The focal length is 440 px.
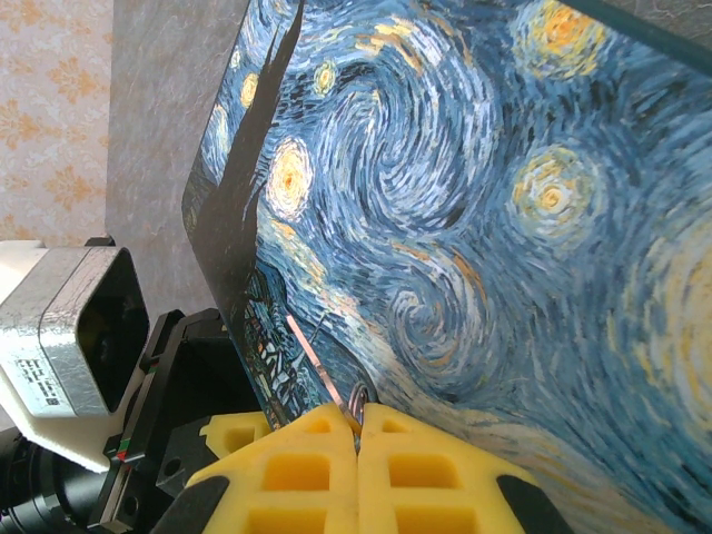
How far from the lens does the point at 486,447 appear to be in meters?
0.077

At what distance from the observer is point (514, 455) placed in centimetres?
7.3

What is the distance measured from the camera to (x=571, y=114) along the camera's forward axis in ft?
0.222

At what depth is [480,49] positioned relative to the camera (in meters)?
0.080

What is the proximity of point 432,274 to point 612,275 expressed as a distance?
0.033 meters

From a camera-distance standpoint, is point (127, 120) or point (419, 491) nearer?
point (419, 491)

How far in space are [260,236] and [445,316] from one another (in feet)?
0.242

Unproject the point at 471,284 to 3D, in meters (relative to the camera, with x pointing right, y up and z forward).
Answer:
(0.020, -0.004, 0.081)

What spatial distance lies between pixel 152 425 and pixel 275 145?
0.102 m

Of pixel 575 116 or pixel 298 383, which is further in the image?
pixel 298 383

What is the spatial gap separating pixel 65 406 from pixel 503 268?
0.130 m

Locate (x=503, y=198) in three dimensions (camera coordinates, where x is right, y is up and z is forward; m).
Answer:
(0.025, 0.011, 0.076)

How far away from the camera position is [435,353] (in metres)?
0.086

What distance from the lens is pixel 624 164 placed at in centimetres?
6.2

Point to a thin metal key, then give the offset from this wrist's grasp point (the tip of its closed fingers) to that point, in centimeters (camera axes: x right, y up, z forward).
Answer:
(317,368), offset (-1.2, 0.8, 2.0)

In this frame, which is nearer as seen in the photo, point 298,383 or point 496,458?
point 496,458

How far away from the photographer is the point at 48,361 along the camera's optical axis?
0.389 feet

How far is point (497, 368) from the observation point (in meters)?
0.076
